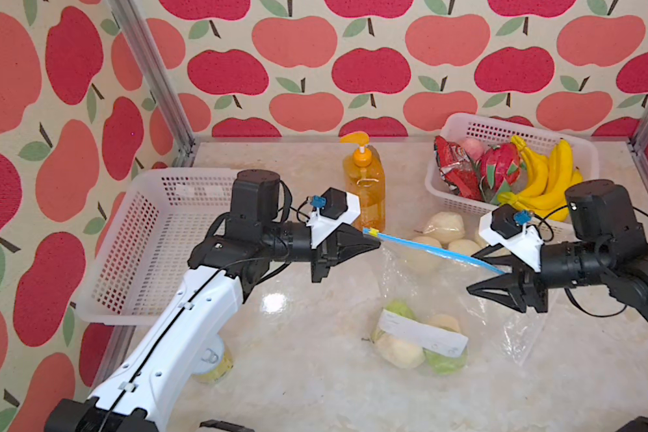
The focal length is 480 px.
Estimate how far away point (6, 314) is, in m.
0.683
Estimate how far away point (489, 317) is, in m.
0.872
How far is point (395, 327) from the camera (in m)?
0.737
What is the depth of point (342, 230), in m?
0.681
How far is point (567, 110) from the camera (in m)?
1.206
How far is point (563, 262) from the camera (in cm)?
58.9
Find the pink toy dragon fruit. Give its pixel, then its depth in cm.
(502, 170), 106.6 cm
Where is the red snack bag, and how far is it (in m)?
(454, 165), 1.016 m
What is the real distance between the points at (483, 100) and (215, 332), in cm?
87.5
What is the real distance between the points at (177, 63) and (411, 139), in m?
0.594
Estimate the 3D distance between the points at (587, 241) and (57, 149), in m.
0.814
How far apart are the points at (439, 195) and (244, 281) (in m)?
0.519
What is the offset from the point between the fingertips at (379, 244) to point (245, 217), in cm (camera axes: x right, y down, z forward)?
-17.2, -4.7, -9.9
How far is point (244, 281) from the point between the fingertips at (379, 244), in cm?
21.7
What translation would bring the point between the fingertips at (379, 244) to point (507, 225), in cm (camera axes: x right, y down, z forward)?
15.5, -4.2, -15.1
